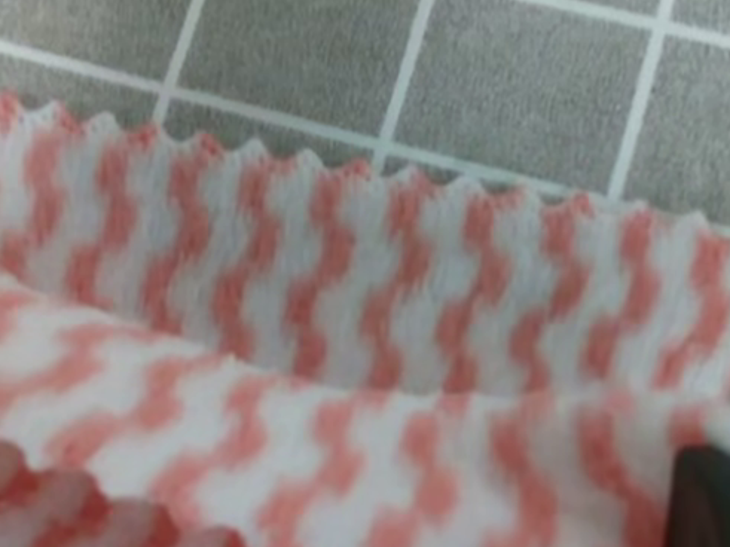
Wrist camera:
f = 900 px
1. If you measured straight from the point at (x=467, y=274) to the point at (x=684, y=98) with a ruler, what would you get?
3.1 inches
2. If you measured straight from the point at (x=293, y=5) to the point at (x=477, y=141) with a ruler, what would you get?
2.2 inches
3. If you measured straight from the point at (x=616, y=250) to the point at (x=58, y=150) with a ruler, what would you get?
4.3 inches
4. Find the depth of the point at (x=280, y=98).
8.6 inches
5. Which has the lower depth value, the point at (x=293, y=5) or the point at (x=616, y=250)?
the point at (x=616, y=250)
